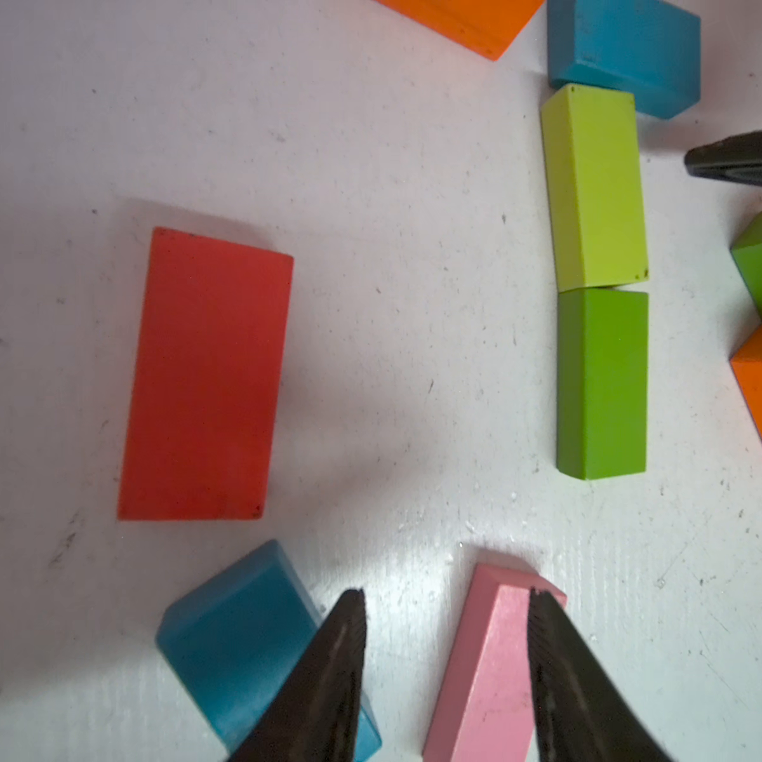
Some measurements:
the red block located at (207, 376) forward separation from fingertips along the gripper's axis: 2.5 cm.
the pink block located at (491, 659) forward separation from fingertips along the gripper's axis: 1.6 cm.
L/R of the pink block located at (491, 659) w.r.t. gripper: Right.
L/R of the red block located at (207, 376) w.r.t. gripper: Left.
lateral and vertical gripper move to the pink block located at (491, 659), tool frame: Right 1.5 cm and down 4.2 cm.
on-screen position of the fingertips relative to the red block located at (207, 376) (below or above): Below.
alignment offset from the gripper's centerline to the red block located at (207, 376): Left 5.4 cm and up 4.3 cm.
